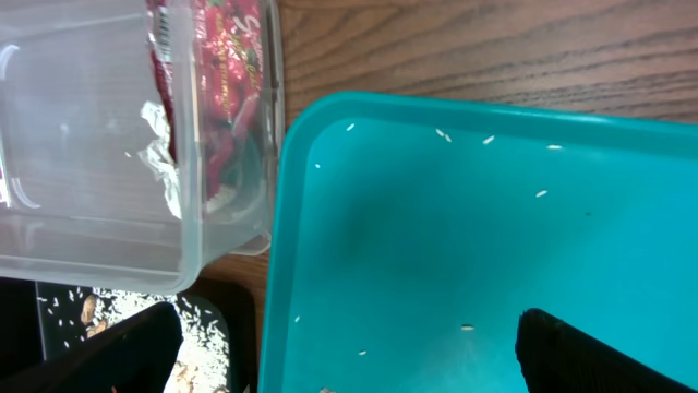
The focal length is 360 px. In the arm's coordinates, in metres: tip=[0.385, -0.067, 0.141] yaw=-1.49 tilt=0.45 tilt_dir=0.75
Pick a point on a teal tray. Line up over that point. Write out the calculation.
Teal tray: at (471, 212)
Spot straight below the gripper: (412, 228)
Offset right in the picture: about 0.036 m
Offset up in the picture: about 0.012 m
Picture right, in the arm's axes = (cos(yaw), sin(yaw)) = (cos(-1.49), sin(-1.49)) = (0.081, -0.997)
Picture up, in the arm's axes = (-sin(yaw), cos(yaw)) = (0.997, 0.081)
Move = offset right * picture right + offset up * picture up = 0.036 * (0.081, -0.997) + 0.012 * (0.997, 0.081) = (0.015, -0.035) m
Target = tip + move = (0.385, -0.067) + (0.015, -0.035) = (0.400, -0.102) m
Length of the move = sqrt(0.015^2 + (-0.035)^2) = 0.038 m
Lined up before moving (within 0.02 m)? 0.038 >= 0.02, so no
